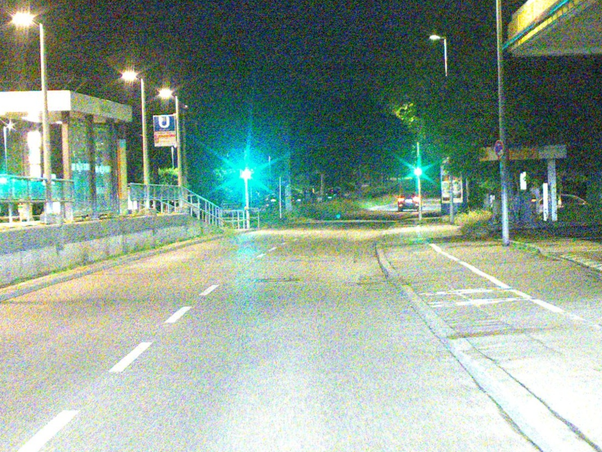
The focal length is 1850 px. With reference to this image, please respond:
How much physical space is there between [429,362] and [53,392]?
3715 millimetres

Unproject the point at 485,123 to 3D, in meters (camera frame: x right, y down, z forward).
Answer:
(6.15, -3.38, 61.59)

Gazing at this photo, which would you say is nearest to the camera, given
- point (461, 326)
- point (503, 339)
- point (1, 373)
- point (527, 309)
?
point (1, 373)

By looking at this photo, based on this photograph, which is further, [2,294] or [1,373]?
[2,294]

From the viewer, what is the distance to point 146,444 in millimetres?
11344

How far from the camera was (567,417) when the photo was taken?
1124 centimetres

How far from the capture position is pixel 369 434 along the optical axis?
11590mm

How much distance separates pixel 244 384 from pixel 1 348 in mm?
5127

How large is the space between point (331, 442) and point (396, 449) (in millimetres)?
469

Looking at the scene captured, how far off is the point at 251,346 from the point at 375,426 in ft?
22.6

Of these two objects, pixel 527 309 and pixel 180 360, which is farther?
pixel 527 309

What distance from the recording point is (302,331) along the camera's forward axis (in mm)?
20934

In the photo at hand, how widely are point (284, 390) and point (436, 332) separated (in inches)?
237

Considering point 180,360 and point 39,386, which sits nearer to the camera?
point 39,386

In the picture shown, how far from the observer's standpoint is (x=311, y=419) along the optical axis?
12.4 m

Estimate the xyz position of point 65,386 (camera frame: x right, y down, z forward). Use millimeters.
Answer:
(-1913, 1290, 15057)

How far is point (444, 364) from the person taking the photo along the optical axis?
16.3m

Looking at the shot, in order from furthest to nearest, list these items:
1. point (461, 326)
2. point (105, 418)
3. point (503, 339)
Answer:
1. point (461, 326)
2. point (503, 339)
3. point (105, 418)

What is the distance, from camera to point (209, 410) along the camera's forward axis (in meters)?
13.1

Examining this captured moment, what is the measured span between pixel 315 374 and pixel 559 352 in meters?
2.09

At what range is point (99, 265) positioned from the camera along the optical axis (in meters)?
39.5

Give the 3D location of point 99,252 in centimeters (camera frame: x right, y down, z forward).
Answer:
(-431, 56, 3954)

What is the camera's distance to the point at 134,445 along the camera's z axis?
11.4 m
